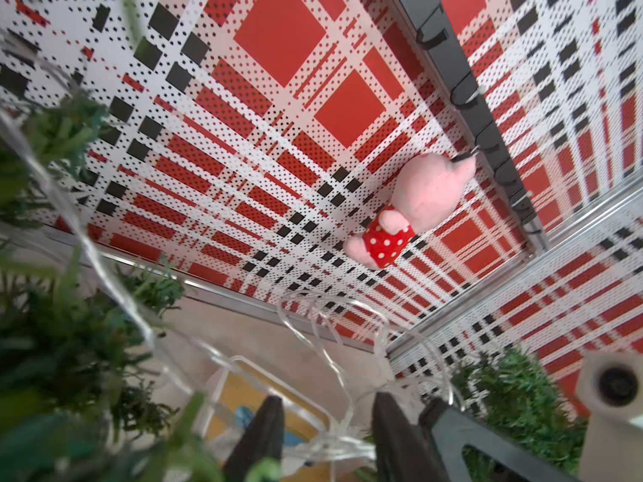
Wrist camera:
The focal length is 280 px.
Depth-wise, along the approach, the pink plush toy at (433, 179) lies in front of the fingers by 11 inches.
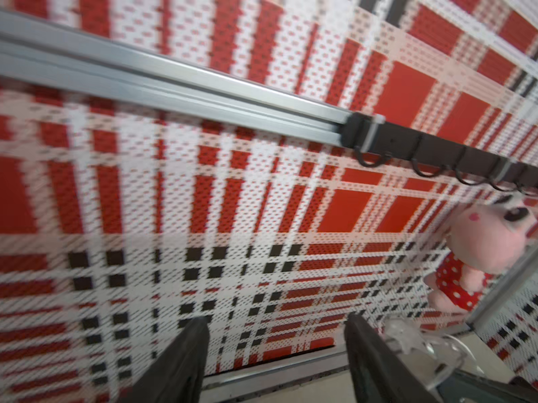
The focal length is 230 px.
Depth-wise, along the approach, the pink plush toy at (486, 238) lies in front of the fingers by 8 inches.
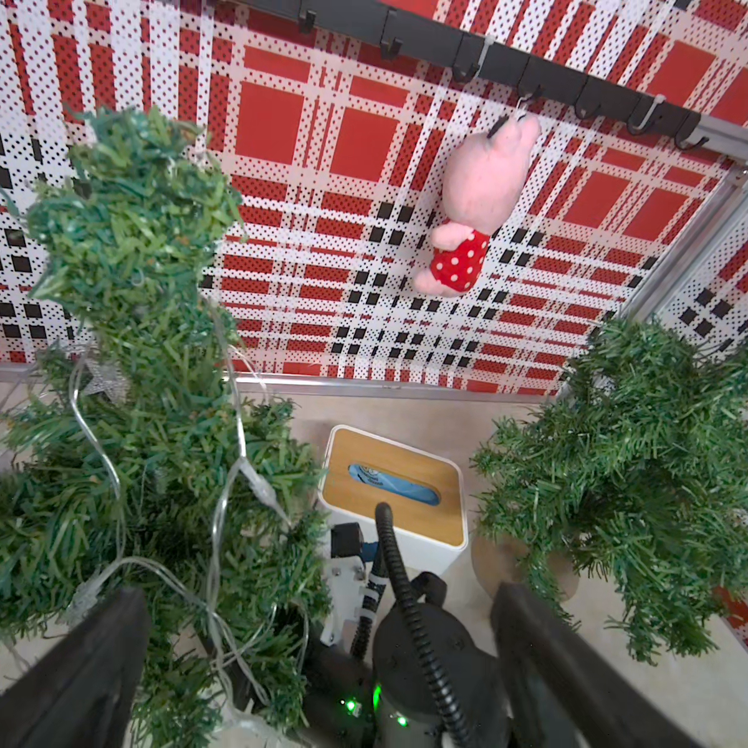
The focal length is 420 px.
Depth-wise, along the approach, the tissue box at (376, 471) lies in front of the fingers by 14 inches.
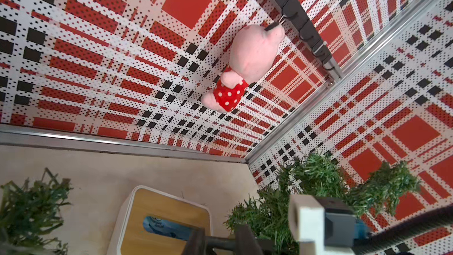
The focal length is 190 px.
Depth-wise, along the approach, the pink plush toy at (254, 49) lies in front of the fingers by 12 inches.
